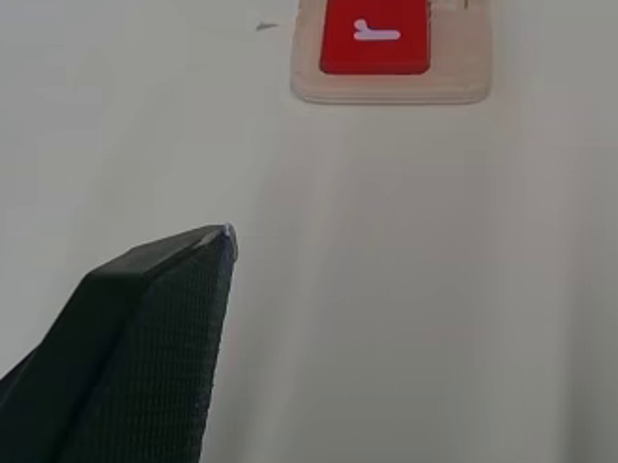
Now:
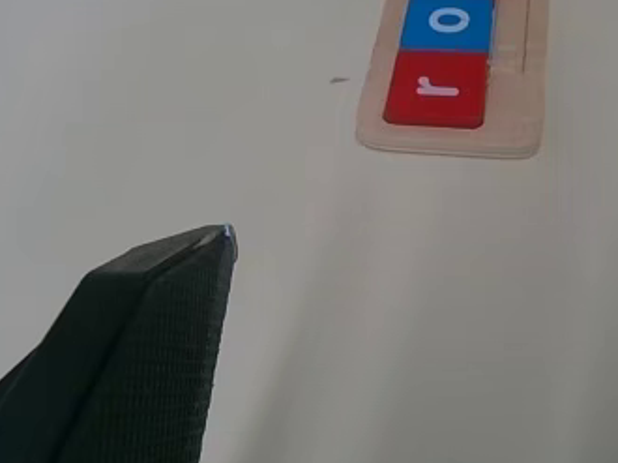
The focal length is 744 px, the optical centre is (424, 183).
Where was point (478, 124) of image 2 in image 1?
[424, 69]
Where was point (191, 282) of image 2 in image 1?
on the gripper
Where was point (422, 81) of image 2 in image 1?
[359, 25]
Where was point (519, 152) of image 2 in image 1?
[470, 96]
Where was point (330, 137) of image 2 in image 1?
[263, 92]
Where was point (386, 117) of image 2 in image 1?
[323, 66]
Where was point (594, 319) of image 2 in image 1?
[563, 270]
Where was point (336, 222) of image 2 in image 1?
[279, 186]
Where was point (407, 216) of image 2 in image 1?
[356, 174]
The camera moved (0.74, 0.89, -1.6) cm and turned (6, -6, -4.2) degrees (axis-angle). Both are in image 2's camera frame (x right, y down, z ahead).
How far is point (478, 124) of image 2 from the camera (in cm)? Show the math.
Same point in image 1: (424, 69)
Lens distortion: small
Corrected for the turn = (424, 69) rotated by (-6, 6, 4.2) degrees = (507, 150)
Shift in x = 507 - 478 = 29 px
Pixels from centre = 507 - 424 = 83 px
Depth = (focal length * move right - pixels from centre * move ahead) / shift = (744 * 0.74 - 83 * (-1.6)) / 29 = (550.56 - (-132.8)) / 29 = 683.36 / 29 = 23.6 cm
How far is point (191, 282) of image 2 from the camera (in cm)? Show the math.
Same point in image 1: it moves with the camera, so can't triangulate
Estimated depth ~ 8.7 cm
